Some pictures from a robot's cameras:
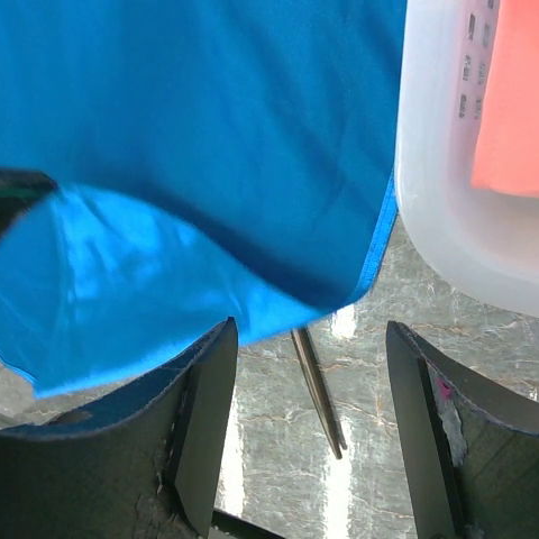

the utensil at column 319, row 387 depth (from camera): 0.287 m.
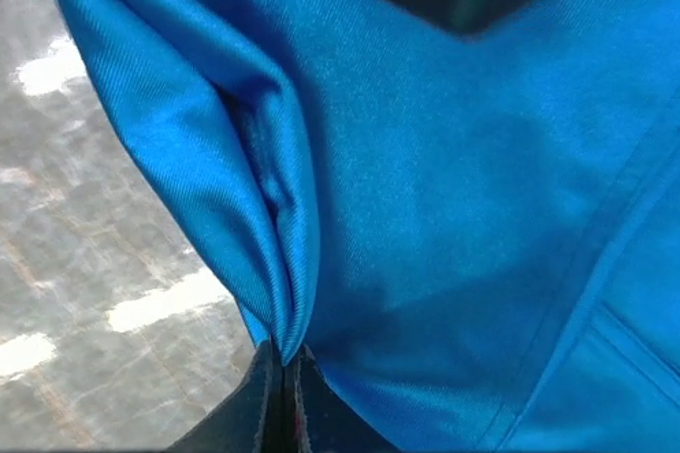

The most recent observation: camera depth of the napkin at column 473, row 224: 0.137 m.
